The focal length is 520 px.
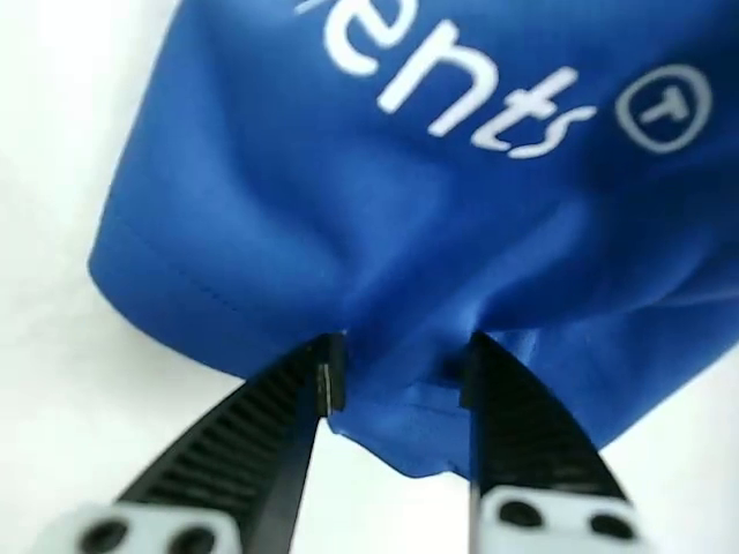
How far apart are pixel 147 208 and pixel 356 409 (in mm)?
74

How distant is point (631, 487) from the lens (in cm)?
16.5

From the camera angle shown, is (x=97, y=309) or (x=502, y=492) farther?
(x=97, y=309)

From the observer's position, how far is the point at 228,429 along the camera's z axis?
0.314ft

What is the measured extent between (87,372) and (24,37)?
8.4 centimetres

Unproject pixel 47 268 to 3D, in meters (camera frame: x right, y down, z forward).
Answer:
(-0.080, -0.002, 0.131)

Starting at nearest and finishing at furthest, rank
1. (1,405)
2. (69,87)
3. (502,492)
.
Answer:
(502,492) → (69,87) → (1,405)

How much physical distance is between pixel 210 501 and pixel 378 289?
65mm

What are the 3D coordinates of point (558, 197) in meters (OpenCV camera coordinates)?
(0.045, -0.018, 0.123)

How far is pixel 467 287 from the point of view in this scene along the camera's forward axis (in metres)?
0.128

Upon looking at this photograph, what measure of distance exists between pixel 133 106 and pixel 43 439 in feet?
0.334

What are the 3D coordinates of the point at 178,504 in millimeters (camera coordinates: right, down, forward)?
(-29, 34, 79)

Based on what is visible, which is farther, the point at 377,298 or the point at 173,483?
the point at 377,298

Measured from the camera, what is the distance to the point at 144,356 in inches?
5.58

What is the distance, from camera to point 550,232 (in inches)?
4.93

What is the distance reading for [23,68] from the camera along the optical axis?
0.368ft

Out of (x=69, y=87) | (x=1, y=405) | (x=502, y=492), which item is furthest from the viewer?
(x=1, y=405)

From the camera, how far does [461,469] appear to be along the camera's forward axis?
0.155m

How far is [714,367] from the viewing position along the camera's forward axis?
0.147 metres

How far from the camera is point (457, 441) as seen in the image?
0.150 meters

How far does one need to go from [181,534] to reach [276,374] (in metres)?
0.045

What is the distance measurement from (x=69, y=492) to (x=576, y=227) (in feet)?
0.543

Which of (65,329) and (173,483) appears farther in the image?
(65,329)
